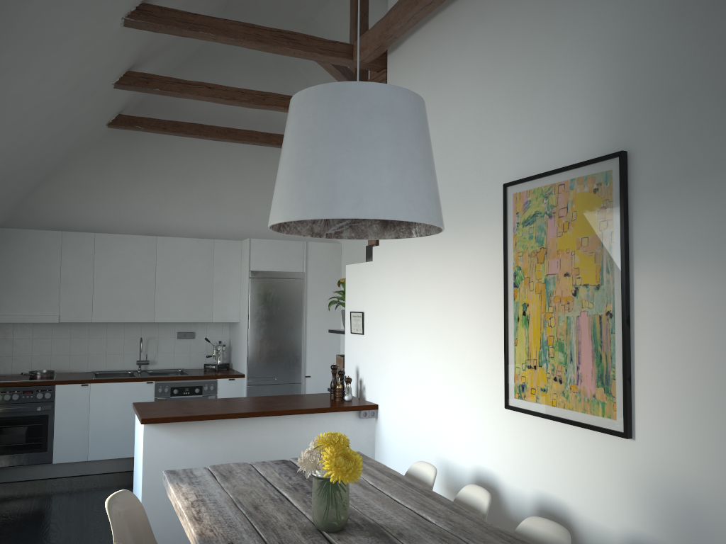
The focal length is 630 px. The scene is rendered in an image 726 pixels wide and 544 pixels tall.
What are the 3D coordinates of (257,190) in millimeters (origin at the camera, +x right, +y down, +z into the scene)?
(-1274, -975, 7555)

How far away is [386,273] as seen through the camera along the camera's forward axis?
4.66m

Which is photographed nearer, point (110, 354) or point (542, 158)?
point (542, 158)

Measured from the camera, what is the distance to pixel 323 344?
702cm

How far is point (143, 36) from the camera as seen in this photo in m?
4.87

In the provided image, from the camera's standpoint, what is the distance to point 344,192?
2.17 m

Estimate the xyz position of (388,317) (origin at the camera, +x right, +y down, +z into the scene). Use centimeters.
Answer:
(18, 33, 460)

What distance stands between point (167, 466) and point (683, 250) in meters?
3.33

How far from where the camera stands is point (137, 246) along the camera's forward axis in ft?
21.4

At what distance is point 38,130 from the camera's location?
15.1ft

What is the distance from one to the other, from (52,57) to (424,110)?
2.41 meters

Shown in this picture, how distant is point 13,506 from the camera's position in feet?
16.7

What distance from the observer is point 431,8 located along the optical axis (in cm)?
388

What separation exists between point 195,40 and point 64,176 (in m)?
2.02

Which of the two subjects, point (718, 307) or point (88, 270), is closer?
point (718, 307)

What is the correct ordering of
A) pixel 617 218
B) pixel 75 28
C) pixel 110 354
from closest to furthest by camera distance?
pixel 617 218 → pixel 75 28 → pixel 110 354

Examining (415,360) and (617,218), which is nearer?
(617,218)

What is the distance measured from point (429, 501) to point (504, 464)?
0.67 m

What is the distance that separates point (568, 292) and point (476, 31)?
1724 millimetres

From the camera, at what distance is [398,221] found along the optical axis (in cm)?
278

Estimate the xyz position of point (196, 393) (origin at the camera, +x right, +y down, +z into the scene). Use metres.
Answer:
(-1.70, 1.24, 6.42)

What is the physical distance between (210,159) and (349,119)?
546 cm

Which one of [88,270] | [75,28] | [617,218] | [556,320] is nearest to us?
[617,218]
